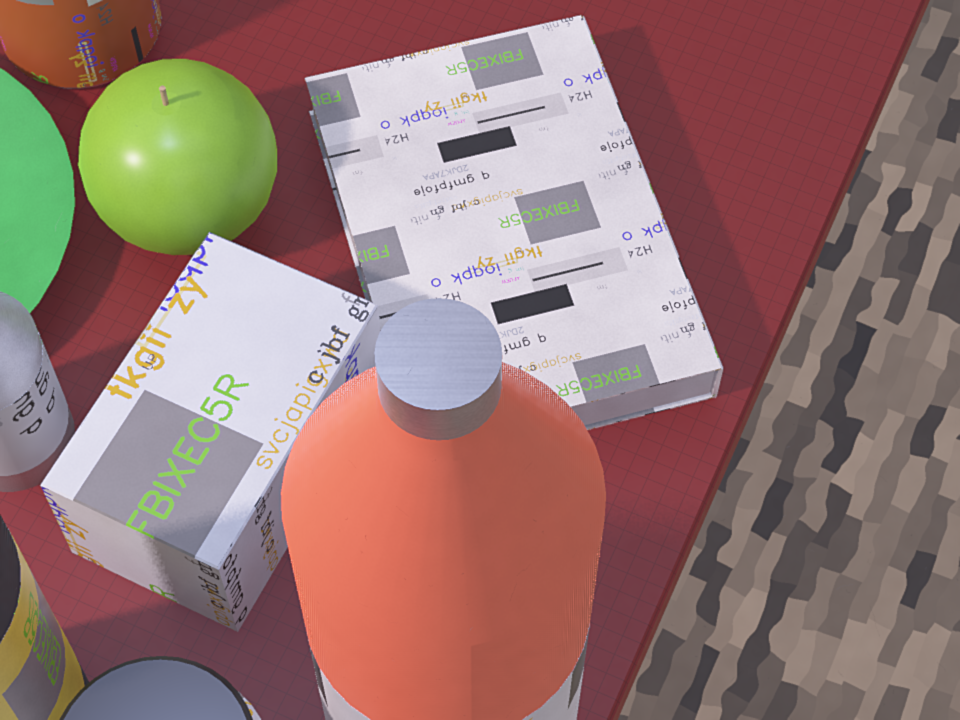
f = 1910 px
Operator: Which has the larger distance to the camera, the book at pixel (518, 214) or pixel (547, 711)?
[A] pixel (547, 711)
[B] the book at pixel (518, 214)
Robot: B
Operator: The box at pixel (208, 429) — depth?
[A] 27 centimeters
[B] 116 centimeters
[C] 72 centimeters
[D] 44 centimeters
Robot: C
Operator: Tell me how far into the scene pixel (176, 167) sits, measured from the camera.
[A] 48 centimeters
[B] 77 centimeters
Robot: B
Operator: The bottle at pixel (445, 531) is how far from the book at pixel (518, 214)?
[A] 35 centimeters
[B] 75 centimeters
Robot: A
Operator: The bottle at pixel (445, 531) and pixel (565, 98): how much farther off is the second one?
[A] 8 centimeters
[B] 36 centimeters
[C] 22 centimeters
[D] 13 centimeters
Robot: B
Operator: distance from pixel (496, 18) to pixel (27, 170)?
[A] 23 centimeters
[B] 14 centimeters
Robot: A
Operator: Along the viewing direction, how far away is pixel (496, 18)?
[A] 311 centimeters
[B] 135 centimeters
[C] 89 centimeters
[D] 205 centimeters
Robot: C
